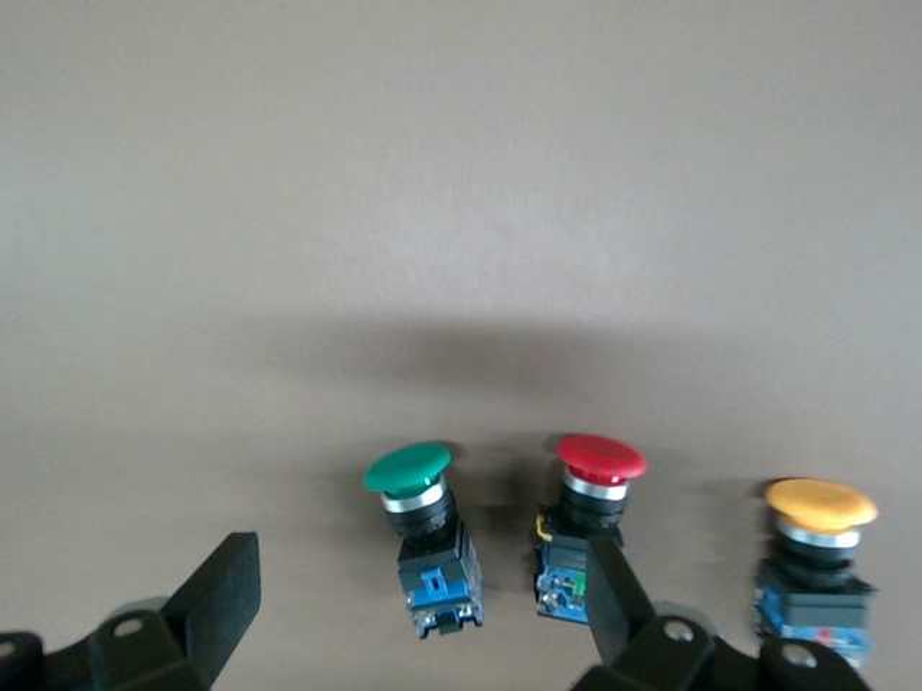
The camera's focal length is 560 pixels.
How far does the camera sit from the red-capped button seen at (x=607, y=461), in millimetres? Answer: Roughly 237 millimetres
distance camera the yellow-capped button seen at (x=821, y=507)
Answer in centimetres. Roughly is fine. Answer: Roughly 23 centimetres
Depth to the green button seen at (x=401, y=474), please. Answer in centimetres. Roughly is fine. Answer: Roughly 24 centimetres
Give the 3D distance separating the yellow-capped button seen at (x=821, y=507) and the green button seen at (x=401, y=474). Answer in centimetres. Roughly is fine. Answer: Roughly 18 centimetres
